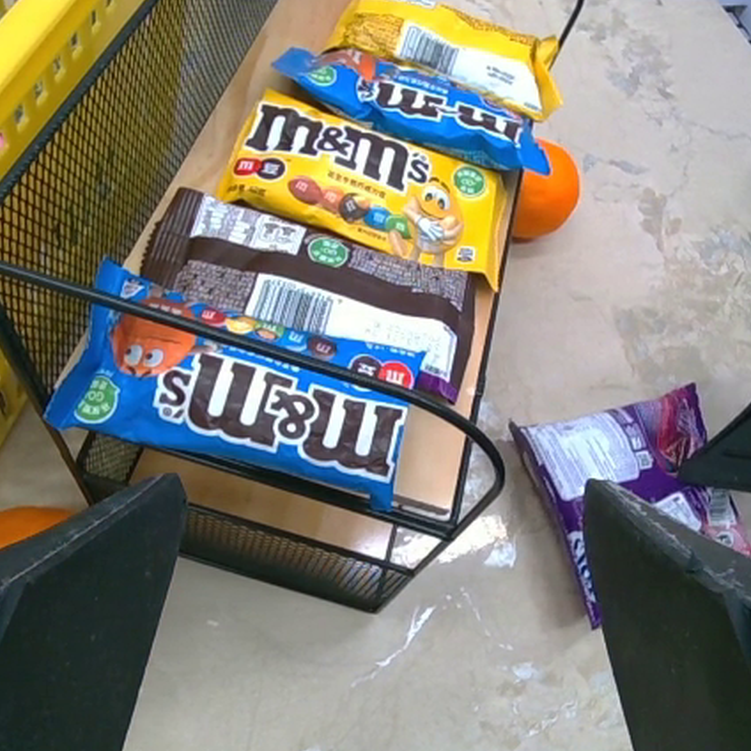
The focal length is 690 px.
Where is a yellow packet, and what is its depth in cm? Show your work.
Position in the image: (307, 165)
Endpoints: (237, 142), (495, 226)
Span in the image = sqrt((495 - 237)^2 + (226 - 142)^2) = 271 px
True span ≈ 11.9 cm
Depth = focal length * true span / span in the image = 690 * 11.9 / 271 = 30.3 cm
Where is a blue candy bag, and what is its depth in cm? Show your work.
Position in the image: (404, 103)
Endpoints: (276, 60), (539, 147)
Span in the image = sqrt((539 - 276)^2 + (147 - 60)^2) = 277 px
True span ≈ 13.0 cm
Depth = focal length * true span / span in the image = 690 * 13.0 / 277 = 32.4 cm
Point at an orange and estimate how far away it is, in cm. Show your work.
Position in the image: (546, 197)
Endpoints: (537, 236), (562, 147)
Span in the image = sqrt((562 - 537)^2 + (236 - 147)^2) = 92 px
True span ≈ 6.8 cm
Depth = focal length * true span / span in the image = 690 * 6.8 / 92 = 51.0 cm
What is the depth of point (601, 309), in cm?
55.5
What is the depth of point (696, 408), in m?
0.501
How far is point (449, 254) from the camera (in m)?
0.305
